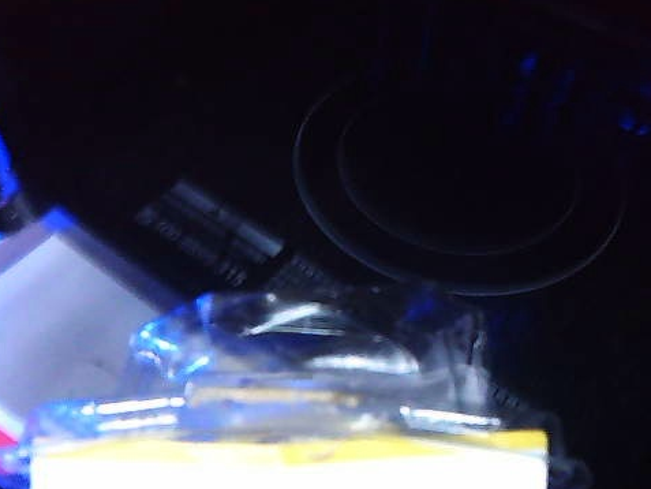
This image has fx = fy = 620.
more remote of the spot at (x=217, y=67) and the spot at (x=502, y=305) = the spot at (x=217, y=67)
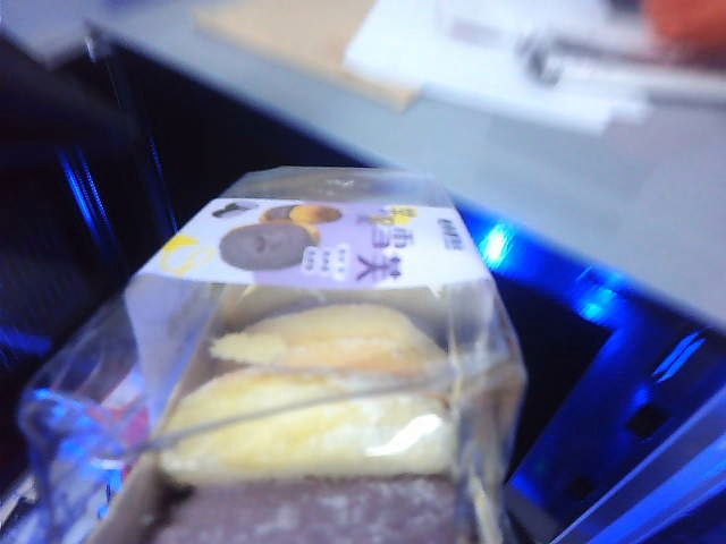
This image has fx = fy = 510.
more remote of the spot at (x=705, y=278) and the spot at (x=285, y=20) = the spot at (x=285, y=20)
